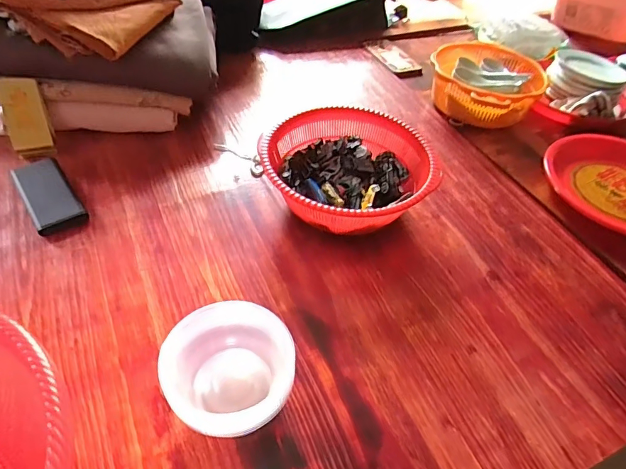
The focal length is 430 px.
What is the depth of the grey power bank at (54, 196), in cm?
60.5
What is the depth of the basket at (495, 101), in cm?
82.5
